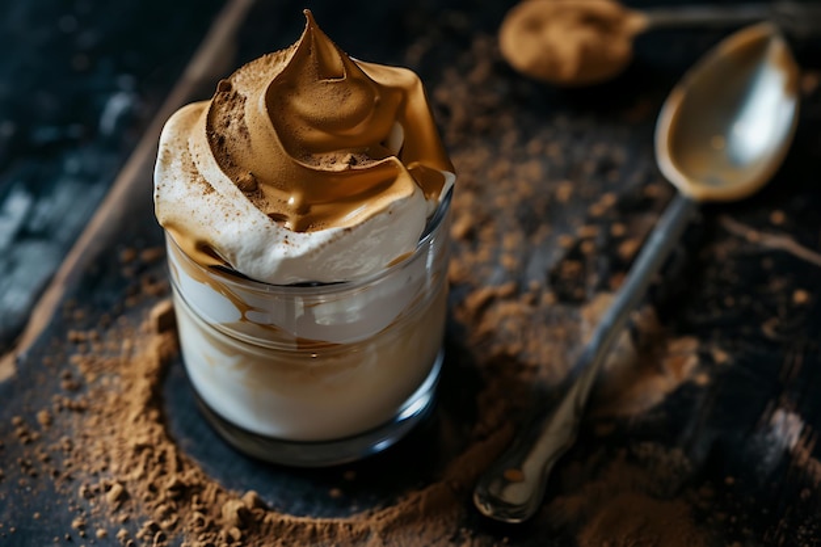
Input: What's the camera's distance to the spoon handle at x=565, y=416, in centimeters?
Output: 46.0cm
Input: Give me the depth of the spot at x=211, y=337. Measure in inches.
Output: 16.7in
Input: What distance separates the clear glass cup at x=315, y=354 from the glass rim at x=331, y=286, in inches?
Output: 1.0in
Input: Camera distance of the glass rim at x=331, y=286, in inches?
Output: 15.6in
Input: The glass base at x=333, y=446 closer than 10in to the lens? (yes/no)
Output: No
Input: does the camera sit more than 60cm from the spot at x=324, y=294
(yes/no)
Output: No
